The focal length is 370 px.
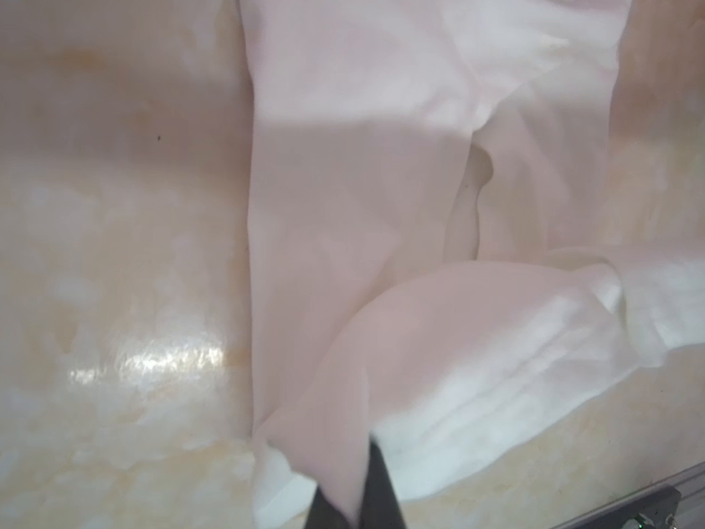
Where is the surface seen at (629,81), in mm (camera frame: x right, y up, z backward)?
(189, 117, -250)

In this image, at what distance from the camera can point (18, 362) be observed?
0.513 feet

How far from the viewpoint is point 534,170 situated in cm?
21.9

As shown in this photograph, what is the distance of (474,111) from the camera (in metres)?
0.19

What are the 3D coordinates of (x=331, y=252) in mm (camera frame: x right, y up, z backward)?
(-11, 6, -188)

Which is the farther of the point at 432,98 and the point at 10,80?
the point at 432,98

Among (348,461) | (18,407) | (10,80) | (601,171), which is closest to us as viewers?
(348,461)

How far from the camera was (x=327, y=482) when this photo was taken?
0.08 m

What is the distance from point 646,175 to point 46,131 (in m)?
0.37

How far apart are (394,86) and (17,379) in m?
0.20

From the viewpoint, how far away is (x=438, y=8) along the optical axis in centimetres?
17.1

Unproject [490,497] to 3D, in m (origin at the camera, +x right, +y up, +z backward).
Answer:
(0.117, -0.185, -0.320)

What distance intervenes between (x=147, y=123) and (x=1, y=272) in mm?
78

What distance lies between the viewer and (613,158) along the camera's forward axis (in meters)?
0.26

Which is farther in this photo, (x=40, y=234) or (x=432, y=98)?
(x=432, y=98)

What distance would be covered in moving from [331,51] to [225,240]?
93mm

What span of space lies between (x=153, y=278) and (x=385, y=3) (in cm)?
15.4

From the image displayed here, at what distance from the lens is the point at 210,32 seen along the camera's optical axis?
14.9 cm

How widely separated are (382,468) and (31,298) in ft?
0.51

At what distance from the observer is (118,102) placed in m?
0.14

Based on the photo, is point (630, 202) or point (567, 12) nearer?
point (567, 12)

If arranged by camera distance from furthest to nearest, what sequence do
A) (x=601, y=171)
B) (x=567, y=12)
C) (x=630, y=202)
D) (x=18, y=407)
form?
1. (x=630, y=202)
2. (x=601, y=171)
3. (x=567, y=12)
4. (x=18, y=407)

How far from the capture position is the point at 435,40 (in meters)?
0.17
